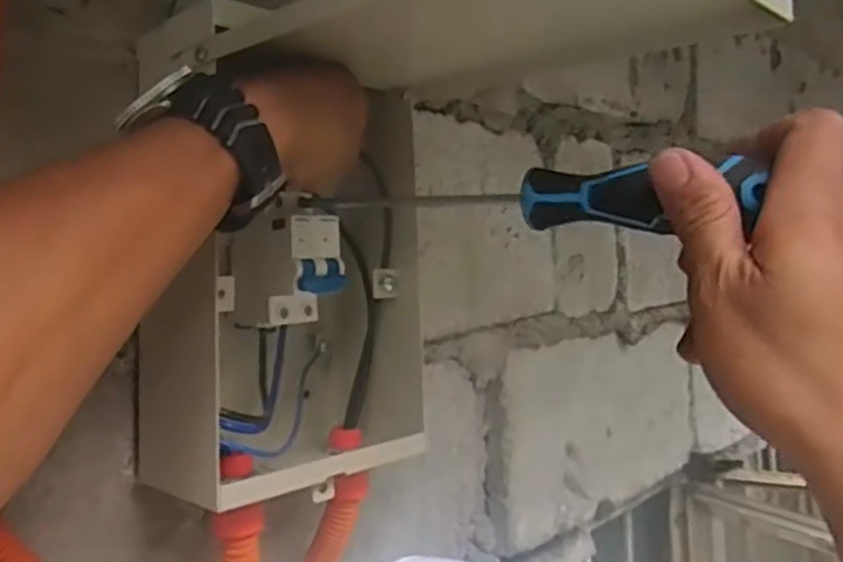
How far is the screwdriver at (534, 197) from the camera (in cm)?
34.0
